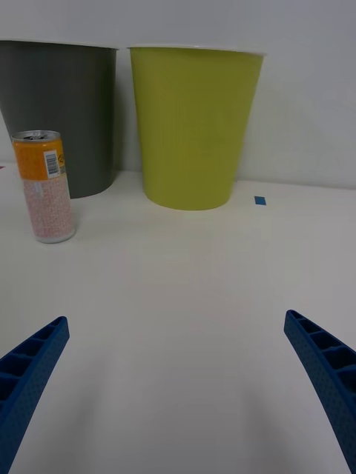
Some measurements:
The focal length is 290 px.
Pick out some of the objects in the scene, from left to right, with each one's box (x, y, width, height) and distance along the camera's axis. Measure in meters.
dark gray bin: [0, 41, 116, 157], 0.410 m
orange beverage can: [11, 130, 64, 113], 0.321 m
yellow-green bin: [131, 47, 132, 163], 0.389 m

